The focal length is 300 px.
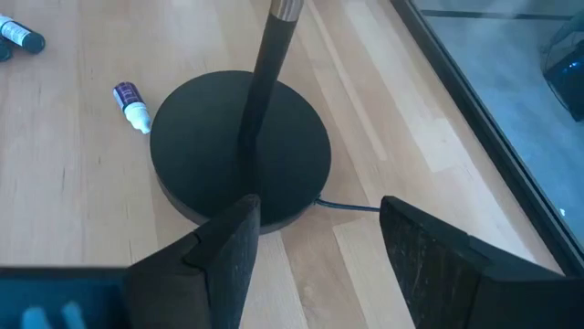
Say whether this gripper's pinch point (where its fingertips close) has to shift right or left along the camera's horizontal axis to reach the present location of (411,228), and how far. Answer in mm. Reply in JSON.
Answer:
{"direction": "right", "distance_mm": 22}

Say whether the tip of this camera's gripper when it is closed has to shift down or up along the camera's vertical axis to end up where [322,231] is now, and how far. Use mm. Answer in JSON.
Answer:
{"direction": "down", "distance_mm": 41}

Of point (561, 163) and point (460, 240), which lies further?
point (561, 163)

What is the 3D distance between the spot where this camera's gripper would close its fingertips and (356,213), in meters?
0.176

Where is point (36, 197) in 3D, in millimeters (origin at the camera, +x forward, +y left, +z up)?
(208, 184, -24)

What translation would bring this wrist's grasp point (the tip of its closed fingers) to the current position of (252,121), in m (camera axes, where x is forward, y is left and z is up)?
(0.109, 0.040, 0.050)

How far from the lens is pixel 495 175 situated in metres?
0.353

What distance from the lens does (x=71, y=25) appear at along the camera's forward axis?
0.287 meters

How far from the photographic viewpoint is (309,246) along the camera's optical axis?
0.247 m

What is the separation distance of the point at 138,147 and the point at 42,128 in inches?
2.88

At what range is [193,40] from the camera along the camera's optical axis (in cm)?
32.1

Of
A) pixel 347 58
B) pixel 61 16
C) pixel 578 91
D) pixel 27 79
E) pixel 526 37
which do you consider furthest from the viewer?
pixel 526 37

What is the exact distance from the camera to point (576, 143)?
198.4 cm

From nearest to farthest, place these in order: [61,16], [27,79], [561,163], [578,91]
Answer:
[27,79]
[61,16]
[561,163]
[578,91]

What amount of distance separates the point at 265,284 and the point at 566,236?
0.332 metres

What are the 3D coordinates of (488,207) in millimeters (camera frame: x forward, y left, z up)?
(325, -221, -49)

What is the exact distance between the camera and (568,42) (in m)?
2.446

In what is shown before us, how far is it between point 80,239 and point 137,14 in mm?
247

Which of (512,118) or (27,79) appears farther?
(512,118)

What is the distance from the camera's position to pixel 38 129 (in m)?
0.231

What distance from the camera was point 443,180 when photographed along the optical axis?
32.6 cm

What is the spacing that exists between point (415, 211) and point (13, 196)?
0.859 feet

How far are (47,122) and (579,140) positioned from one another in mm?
2830

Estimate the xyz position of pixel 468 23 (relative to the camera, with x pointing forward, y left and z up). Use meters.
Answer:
(2.385, -1.457, 1.158)

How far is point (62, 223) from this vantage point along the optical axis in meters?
0.205

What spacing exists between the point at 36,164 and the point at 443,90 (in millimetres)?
457

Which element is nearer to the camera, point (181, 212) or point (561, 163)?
point (181, 212)
